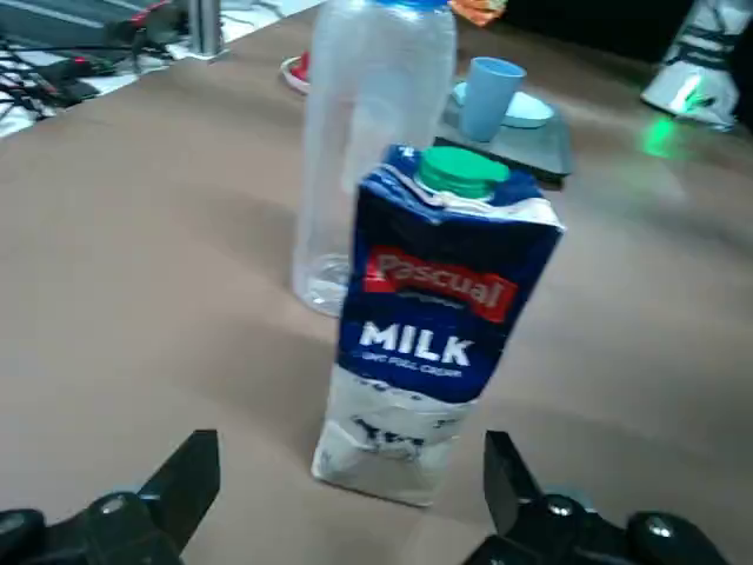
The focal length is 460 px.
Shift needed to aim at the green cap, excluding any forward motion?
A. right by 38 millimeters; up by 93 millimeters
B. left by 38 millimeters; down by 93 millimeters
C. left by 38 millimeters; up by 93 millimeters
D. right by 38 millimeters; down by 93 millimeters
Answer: A
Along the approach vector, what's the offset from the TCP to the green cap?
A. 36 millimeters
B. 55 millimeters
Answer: A
